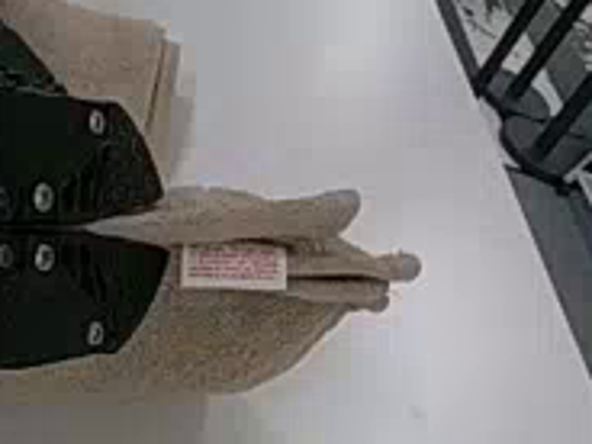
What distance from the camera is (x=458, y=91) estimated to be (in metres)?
0.59

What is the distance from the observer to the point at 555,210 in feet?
6.99

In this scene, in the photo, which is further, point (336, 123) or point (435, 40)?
point (435, 40)

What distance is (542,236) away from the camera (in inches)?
79.18

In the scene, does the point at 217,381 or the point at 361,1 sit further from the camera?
the point at 361,1

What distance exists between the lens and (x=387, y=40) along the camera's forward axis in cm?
61.2

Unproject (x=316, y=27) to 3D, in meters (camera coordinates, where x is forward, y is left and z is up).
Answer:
(0.580, -0.019, 0.161)

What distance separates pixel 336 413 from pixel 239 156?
176 mm

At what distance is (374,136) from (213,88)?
0.384ft

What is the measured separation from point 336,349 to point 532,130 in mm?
2180

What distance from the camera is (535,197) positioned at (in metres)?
2.13

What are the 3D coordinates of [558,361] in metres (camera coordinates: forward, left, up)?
(0.405, -0.159, -0.085)

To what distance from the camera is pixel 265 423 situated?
31.1 cm

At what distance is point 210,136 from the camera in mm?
437

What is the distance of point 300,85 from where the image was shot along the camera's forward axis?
515 millimetres

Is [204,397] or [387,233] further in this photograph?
[387,233]

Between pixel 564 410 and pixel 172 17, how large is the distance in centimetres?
36.9
